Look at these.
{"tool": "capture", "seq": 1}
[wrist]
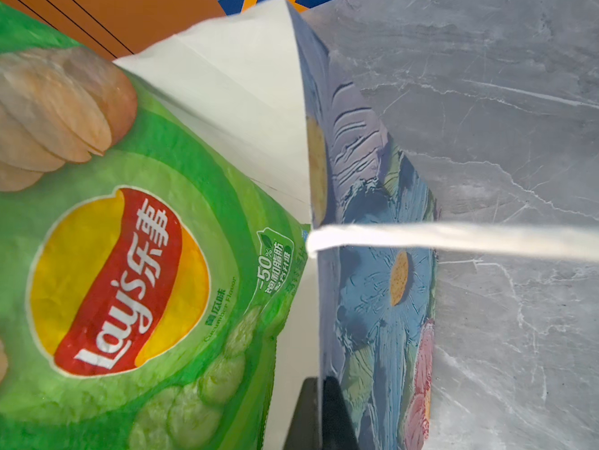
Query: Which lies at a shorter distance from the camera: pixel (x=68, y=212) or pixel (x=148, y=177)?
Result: pixel (x=68, y=212)
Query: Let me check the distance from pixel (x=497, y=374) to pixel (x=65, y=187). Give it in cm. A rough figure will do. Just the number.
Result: 36
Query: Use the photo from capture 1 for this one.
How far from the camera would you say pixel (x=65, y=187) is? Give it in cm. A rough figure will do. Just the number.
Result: 13
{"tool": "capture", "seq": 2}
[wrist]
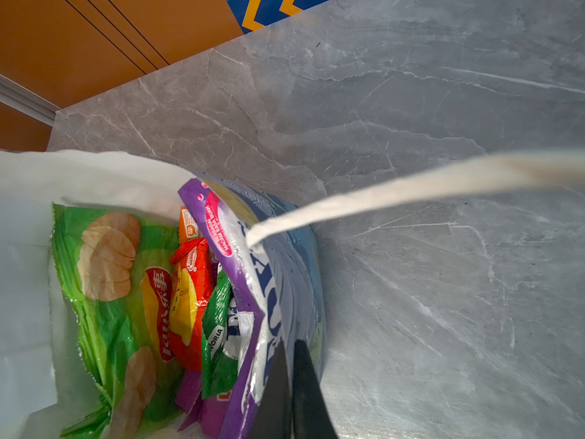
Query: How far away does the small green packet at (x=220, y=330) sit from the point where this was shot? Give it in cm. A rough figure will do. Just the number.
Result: 18
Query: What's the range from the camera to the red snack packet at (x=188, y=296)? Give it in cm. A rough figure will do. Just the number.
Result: 19
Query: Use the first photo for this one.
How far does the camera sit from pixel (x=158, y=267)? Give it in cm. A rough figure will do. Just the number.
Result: 16
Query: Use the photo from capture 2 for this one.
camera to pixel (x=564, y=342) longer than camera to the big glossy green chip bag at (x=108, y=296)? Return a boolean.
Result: true
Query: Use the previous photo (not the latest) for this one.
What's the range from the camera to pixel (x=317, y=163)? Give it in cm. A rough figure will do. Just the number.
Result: 10
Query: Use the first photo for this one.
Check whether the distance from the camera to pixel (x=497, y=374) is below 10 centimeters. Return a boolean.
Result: false
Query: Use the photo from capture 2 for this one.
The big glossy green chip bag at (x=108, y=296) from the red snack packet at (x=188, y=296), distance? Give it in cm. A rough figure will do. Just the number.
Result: 5
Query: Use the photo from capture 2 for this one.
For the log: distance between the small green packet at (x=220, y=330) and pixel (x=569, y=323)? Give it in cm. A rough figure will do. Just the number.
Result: 33
